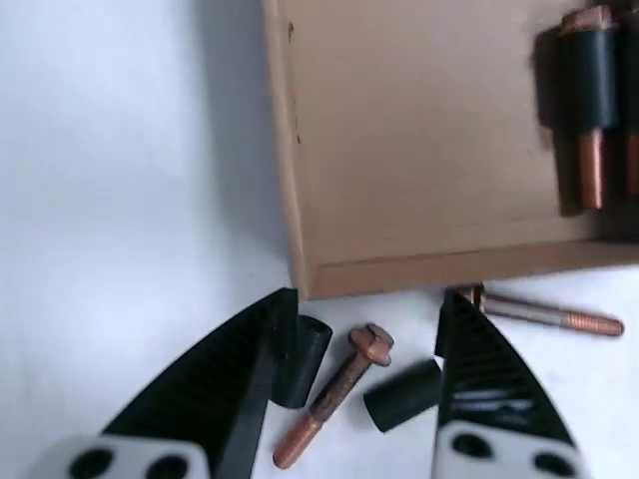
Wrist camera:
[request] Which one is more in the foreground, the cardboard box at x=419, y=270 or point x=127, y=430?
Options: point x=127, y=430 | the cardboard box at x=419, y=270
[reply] point x=127, y=430
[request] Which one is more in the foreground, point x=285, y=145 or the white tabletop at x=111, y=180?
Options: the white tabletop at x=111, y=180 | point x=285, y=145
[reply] point x=285, y=145
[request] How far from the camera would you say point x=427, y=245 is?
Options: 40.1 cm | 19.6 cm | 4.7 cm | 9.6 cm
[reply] 19.6 cm
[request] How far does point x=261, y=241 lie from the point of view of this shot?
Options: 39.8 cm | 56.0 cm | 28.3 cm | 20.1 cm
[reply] 20.1 cm
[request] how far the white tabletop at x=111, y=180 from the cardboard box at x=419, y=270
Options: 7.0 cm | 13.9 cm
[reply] 13.9 cm
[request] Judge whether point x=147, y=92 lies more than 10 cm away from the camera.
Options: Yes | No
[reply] Yes
